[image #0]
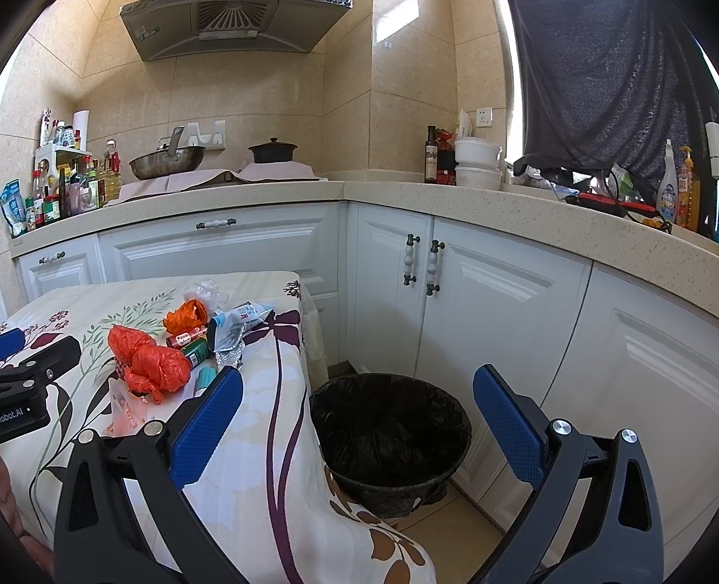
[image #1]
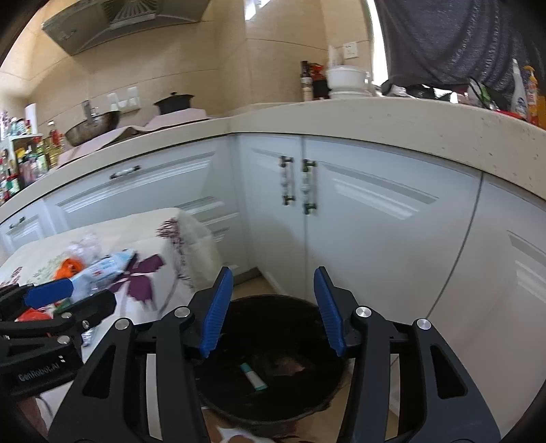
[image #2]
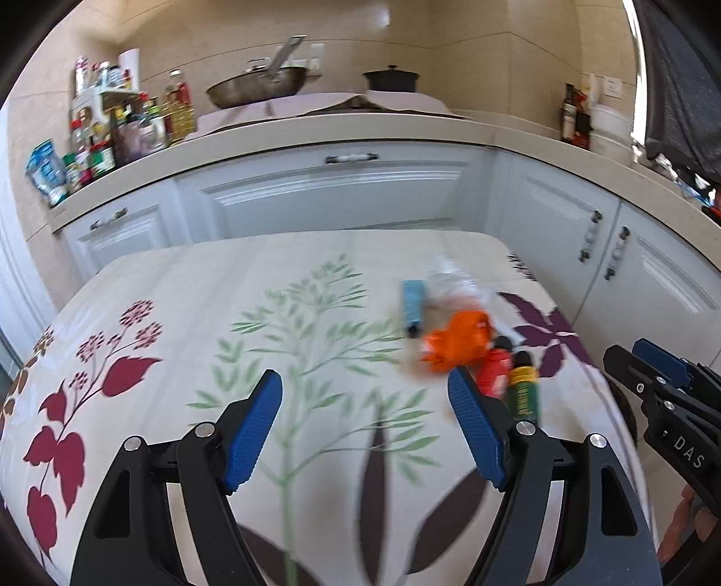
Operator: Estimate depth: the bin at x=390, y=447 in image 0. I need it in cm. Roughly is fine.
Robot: From the lens, the bin at x=390, y=447 in image 0 is about 50 cm away.
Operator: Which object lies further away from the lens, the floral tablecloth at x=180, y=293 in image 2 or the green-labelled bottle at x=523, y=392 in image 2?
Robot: Measured from the camera, the farther of the floral tablecloth at x=180, y=293 in image 2 and the green-labelled bottle at x=523, y=392 in image 2 is the floral tablecloth.
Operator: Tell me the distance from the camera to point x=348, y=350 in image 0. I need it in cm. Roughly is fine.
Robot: Judging by eye, point x=348, y=350 in image 0 is 109 cm from the camera.
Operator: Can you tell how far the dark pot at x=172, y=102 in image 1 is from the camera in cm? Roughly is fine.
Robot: From the lens, the dark pot at x=172, y=102 in image 1 is about 76 cm away.
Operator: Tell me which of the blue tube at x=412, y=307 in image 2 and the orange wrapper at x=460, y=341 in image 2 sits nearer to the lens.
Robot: For the blue tube at x=412, y=307 in image 2 versus the orange wrapper at x=460, y=341 in image 2, closer to the camera is the orange wrapper.
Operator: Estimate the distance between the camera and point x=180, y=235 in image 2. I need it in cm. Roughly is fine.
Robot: The range from the camera to point x=180, y=235 in image 2 is 52 cm.
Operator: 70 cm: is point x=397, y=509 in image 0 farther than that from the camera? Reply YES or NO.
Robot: NO
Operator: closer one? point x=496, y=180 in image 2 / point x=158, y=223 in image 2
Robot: Measured from the camera, the closer of point x=496, y=180 in image 2 and point x=158, y=223 in image 2 is point x=158, y=223 in image 2.
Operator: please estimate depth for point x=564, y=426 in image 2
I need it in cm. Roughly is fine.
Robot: Point x=564, y=426 in image 2 has a depth from the camera of 15 cm.
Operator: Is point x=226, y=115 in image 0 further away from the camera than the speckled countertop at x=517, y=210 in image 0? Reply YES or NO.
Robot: YES
